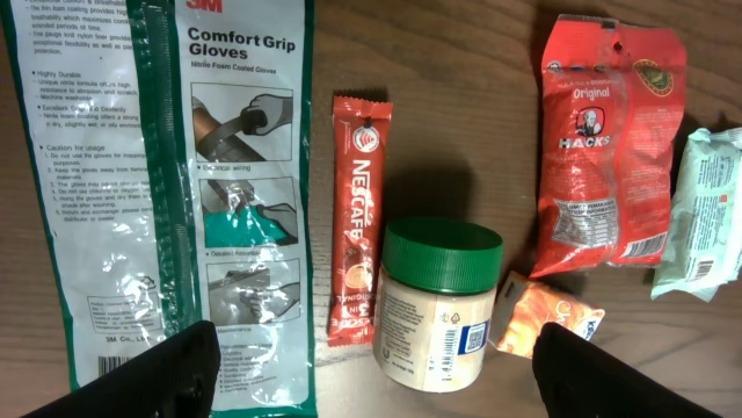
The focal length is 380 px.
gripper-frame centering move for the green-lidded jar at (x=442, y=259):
Right 3.4 centimeters, down 3.0 centimeters
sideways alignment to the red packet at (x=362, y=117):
Left 0.6 centimeters
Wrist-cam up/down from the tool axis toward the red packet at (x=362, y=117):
Up
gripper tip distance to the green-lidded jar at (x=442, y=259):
9.5 centimeters
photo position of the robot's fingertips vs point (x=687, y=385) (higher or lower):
Higher
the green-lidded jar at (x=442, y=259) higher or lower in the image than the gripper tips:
Higher
